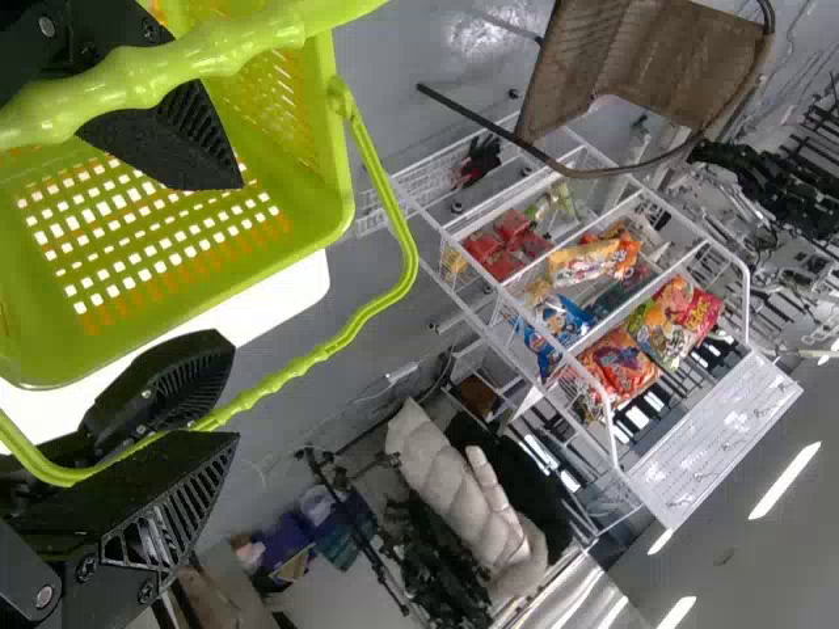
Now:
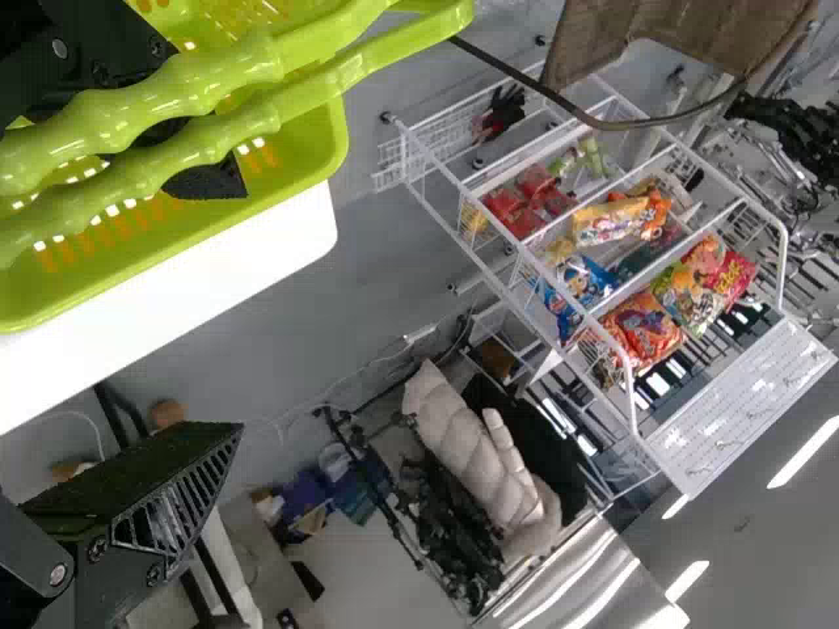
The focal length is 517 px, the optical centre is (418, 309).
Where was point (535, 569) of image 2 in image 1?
[523, 611]
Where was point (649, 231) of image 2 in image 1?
[621, 271]
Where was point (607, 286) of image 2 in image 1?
[584, 324]
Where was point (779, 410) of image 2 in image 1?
[751, 441]
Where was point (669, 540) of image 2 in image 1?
[656, 577]
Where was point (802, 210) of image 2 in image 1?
[764, 247]
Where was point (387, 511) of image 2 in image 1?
[371, 555]
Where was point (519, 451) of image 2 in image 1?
[503, 488]
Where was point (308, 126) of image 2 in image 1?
[318, 198]
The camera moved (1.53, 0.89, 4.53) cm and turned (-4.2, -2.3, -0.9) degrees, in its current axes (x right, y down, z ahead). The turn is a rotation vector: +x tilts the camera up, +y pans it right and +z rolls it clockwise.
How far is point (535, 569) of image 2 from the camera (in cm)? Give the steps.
Match in image 1: (523, 611)
Lens distortion: small
With the camera's turn undone = (523, 611) rotated by (4.2, 2.3, 0.9) degrees = (536, 566)
Shift in y = 566 - 569 = -3 px, too small to triangulate
Estimated depth ≈ 337.1 cm
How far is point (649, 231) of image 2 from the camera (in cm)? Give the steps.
Match in image 1: (621, 271)
Lens distortion: small
With the camera's turn undone = (621, 271) rotated by (4.2, 2.3, 0.9) degrees = (648, 235)
Shift in y = 235 - 231 = 4 px, too small to triangulate
Estimated depth ≈ 170.5 cm
